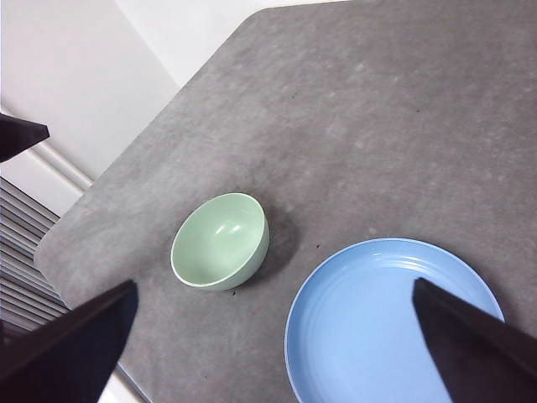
The lateral and vertical move bringing the gripper in line with the blue plate @ (355, 344) is 7.8 cm to the right and 19.6 cm down.
The TCP must translate sideways to align with the green bowl @ (221, 243), by 7.7 cm to the left.
Along where the gripper points, the separation between its tips and the green bowl @ (221, 243) is 37.4 cm.
Counting only the direction the gripper points, the blue plate @ (355, 344) is ahead of the jaw tips by 19.3 cm.
